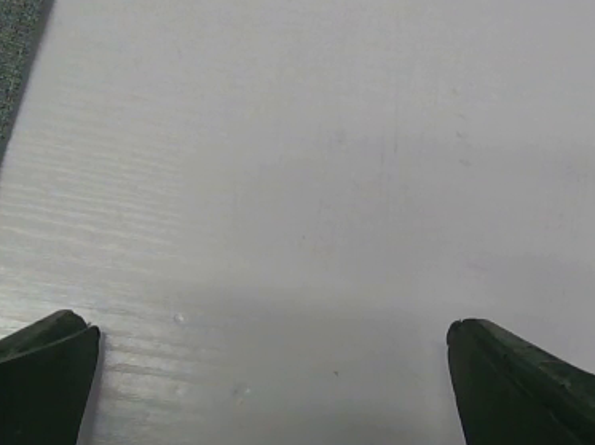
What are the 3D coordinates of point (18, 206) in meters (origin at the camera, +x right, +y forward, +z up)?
(-0.071, 0.158, 0.004)

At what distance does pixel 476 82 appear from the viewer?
19.2 centimetres

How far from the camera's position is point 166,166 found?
0.168m

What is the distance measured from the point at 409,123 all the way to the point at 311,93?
29mm

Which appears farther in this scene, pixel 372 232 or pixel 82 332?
pixel 372 232

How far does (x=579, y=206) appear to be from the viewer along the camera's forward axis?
184 millimetres

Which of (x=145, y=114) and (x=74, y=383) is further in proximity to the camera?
(x=145, y=114)

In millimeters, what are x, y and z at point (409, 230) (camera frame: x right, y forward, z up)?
(30, 173, -2)

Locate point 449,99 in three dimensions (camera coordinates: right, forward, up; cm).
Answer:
(4.5, 18.9, 3.6)

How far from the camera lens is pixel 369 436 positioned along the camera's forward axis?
153 millimetres

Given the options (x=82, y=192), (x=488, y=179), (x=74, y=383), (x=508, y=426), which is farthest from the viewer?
(x=488, y=179)

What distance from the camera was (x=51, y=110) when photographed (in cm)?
16.8

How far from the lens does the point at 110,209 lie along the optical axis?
161 millimetres

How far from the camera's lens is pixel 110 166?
0.165 metres

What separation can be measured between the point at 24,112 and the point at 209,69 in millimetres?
52

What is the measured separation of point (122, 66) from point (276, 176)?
0.054m

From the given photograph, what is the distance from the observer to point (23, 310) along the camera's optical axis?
0.150m

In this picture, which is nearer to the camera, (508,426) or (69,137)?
(508,426)

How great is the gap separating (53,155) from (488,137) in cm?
12.3

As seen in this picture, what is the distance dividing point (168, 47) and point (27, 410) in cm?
11.1

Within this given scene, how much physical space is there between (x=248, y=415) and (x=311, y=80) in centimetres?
9.5

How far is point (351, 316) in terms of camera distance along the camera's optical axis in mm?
162

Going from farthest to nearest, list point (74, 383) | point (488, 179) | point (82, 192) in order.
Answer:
point (488, 179) → point (82, 192) → point (74, 383)
